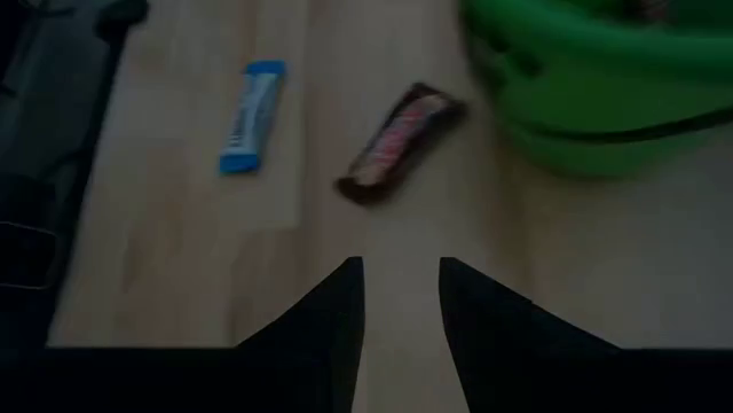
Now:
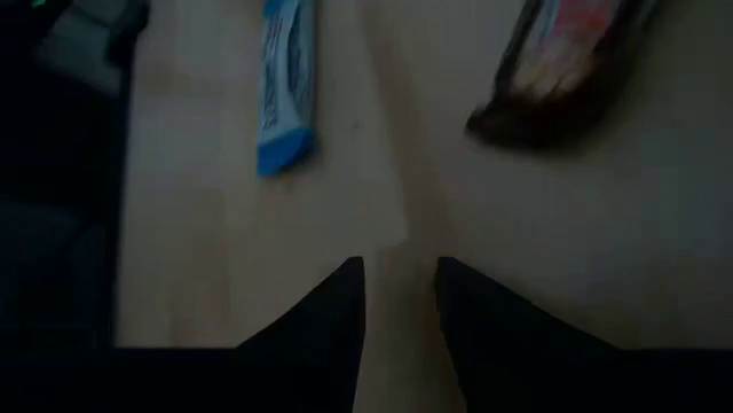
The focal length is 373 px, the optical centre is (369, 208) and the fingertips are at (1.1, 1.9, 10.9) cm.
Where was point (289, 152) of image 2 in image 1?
[242, 166]
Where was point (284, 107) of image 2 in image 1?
[247, 139]
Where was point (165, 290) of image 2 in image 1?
[128, 220]
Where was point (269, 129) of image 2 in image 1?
[232, 147]
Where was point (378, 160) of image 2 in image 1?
[291, 185]
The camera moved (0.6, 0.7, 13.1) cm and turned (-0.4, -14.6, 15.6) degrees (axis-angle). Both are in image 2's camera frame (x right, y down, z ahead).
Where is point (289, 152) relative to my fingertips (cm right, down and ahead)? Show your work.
In image 1: (242, 166)
Lens distortion: small
Without the rotation = (242, 166) rotated by (0.4, 14.6, -15.6) degrees = (334, 187)
Parallax in x = 334 - 289 = 45 px
Pixels from centre = 334 - 369 = -35 px
Depth = (focal length * move right - pixels from centre * move ahead) / parallax = (373 * 0.6 - (-35) * 13.1) / 45 = (223.8 - (-458.5)) / 45 = 682.3 / 45 = 15.2 cm
Right of the camera = (x - centre x) * depth / focal length = (289 - 369) * 15.2 / 373 = -3.3 cm
Down from the camera = (y - centre y) * depth / focal length = (152 - 208) * 15.2 / 373 = -2.3 cm
Offset = (right, down, depth) - fingertips = (-3.3, -2.3, 15.2) - (1.1, 1.9, 10.9) = (-4.4, -4.2, 4.3) cm
Would the fingertips close on that exact spot? no
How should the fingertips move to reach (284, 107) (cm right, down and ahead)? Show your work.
In image 1: (247, 139)
Lens distortion: small
Without the rotation = (247, 139) rotated by (0.4, 14.6, -15.6) degrees = (332, 161)
Parallax in y = 161 - 107 = 54 px
Pixels from centre = 161 - 208 = -47 px
Depth = (focal length * move down - pixels from centre * move ahead) / parallax = (373 * 0.7 - (-47) * 13.1) / 54 = (261.1 - (-615.7)) / 54 = 876.8 / 54 = 16.2 cm
Right of the camera = (x - centre x) * depth / focal length = (284 - 369) * 16.2 / 373 = -3.7 cm
Down from the camera = (y - centre y) * depth / focal length = (107 - 208) * 16.2 / 373 = -4.4 cm
Offset = (right, down, depth) - fingertips = (-3.7, -4.4, 16.2) - (1.1, 1.9, 10.9) = (-4.8, -6.3, 5.3) cm
Would the fingertips close on that exact spot? no
